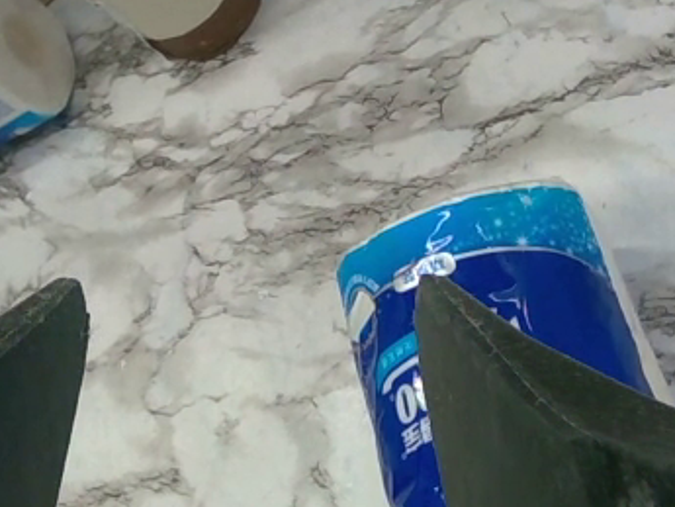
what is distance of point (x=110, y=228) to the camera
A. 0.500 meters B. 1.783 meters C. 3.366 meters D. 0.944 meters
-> A.
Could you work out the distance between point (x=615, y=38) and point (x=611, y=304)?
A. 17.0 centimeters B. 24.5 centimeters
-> A.
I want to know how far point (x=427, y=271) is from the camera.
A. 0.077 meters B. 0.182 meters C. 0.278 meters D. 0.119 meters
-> C.
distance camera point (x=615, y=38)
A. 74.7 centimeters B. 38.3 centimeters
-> B.
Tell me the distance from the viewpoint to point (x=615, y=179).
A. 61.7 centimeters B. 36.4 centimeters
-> B.
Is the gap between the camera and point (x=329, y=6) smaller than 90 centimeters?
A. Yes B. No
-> A.
